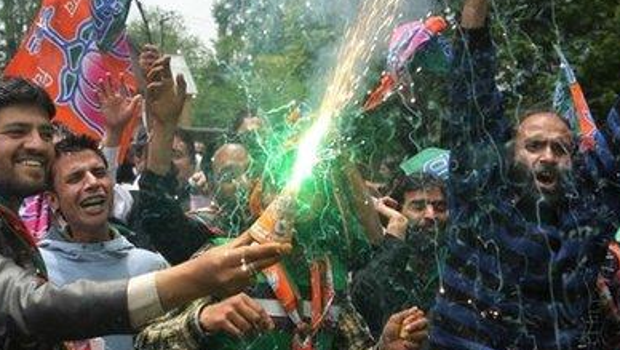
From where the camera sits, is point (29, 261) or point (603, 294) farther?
point (603, 294)

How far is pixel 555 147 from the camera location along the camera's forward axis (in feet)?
12.0

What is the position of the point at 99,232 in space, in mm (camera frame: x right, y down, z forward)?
(-834, 228, 4441)

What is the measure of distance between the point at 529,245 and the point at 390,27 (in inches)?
63.7

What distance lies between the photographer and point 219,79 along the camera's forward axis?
45.0 feet

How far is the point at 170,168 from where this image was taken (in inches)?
183

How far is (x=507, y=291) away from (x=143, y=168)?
5.93 feet

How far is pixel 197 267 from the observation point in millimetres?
2716

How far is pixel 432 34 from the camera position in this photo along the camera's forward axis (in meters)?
4.49

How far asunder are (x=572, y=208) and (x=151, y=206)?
5.89 ft

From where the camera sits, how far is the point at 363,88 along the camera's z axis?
172 inches

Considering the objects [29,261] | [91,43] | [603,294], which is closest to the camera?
[29,261]

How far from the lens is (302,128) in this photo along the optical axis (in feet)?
12.9

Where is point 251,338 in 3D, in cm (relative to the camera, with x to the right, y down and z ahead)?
(-19, 54, 366)

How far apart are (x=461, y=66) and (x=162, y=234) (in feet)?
5.24

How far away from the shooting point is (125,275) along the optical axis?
173 inches

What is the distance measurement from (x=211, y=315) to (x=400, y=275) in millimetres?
1978

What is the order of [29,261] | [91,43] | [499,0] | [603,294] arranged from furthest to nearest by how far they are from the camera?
[499,0]
[91,43]
[603,294]
[29,261]

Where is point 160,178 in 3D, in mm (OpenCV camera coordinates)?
(-619, 13, 4631)

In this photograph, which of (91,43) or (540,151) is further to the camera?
(91,43)

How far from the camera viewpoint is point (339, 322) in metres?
3.94

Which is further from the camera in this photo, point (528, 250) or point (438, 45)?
point (438, 45)

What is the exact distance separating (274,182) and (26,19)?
1508 inches
